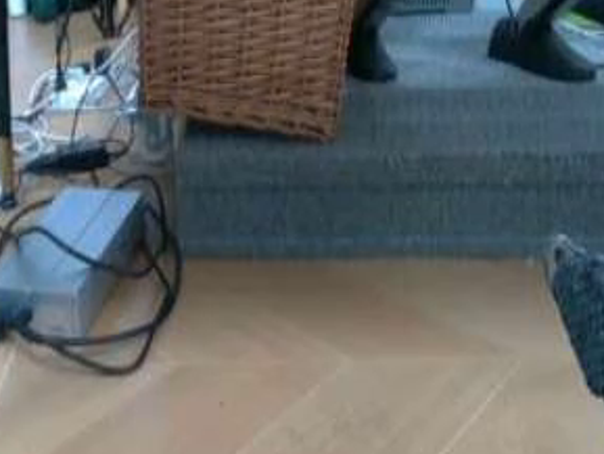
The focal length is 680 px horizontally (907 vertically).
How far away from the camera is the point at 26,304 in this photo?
0.796m

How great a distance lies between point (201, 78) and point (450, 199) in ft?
1.191

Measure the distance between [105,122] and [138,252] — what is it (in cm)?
51.3

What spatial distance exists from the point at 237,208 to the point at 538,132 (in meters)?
0.427

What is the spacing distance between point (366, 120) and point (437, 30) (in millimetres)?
520

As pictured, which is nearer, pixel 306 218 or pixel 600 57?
pixel 306 218

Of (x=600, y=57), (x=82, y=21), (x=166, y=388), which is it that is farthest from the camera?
(x=82, y=21)

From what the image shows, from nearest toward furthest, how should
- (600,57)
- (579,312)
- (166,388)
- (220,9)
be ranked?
1. (579,312)
2. (166,388)
3. (220,9)
4. (600,57)

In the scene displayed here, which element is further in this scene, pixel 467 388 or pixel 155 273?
pixel 155 273

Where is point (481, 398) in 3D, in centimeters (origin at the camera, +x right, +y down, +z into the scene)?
(18.6, 13.6, 75.6)

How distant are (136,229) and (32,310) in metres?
0.213

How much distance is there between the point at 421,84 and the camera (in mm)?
1192

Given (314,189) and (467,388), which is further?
(314,189)

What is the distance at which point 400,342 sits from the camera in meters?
0.830

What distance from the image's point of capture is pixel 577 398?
0.766m

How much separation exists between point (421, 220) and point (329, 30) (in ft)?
0.763

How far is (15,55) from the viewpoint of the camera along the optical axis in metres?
1.857

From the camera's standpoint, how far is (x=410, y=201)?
3.158ft

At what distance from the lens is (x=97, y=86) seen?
1.539m

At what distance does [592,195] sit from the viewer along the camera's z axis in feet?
3.200

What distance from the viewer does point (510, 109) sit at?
1100mm

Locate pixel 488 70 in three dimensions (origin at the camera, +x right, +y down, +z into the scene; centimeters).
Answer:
(32.0, -20.7, 126.5)

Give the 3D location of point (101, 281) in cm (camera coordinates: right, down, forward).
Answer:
(-26.1, 5.3, 85.4)
